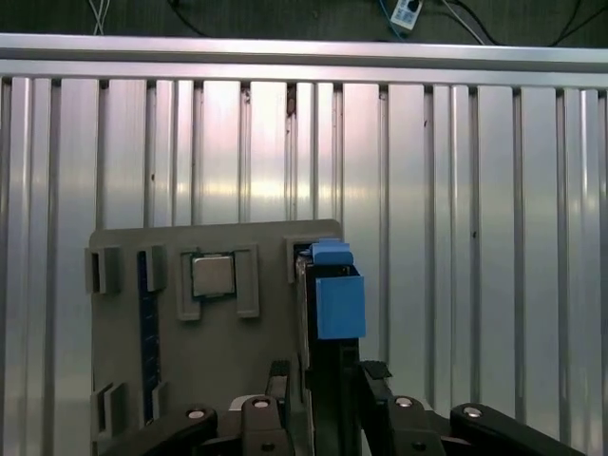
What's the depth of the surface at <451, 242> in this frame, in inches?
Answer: 12.9 inches
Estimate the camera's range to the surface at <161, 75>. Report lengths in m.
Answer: 0.321 meters
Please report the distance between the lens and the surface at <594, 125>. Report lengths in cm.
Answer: 33.5 centimeters
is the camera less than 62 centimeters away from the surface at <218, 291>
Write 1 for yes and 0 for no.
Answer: 1
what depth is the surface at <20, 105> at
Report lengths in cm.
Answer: 31.5 centimeters
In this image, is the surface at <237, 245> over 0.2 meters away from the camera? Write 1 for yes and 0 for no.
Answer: 1
